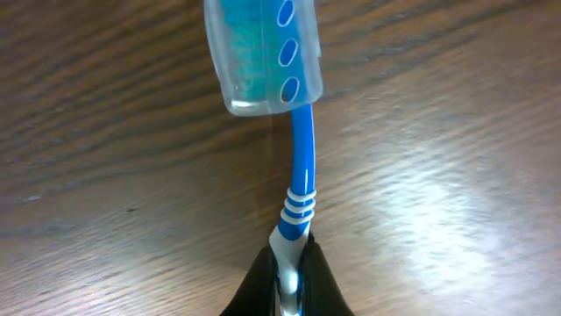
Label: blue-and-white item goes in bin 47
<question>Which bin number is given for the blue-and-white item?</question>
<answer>Bin 47</answer>
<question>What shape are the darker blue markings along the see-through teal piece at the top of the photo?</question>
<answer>Ovals in a row</answer>
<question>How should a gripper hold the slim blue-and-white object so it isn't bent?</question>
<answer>Gently, with light pressure</answer>
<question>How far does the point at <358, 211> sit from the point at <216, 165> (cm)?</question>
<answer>4.7 centimetres</answer>
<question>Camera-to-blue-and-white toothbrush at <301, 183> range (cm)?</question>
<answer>8.2 centimetres</answer>
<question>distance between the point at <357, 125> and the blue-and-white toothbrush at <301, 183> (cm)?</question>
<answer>2.3 centimetres</answer>
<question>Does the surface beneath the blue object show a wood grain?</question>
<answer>Yes, the surface has a visible wood grain.</answer>
